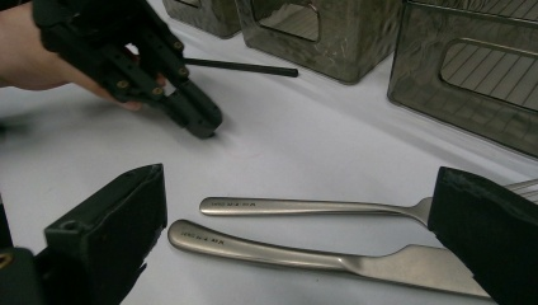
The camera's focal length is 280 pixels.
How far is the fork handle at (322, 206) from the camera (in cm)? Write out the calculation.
True size ≈ 12.1 cm
Edges: (199, 206), (397, 206)
Size in the image = 397 - 199 = 198 px
Distance from the camera = focal length · true size / size in the image = 280 · 12.1 / 198 = 17.1 cm
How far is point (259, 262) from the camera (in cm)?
14.9
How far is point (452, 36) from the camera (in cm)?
15.7
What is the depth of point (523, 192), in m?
0.153
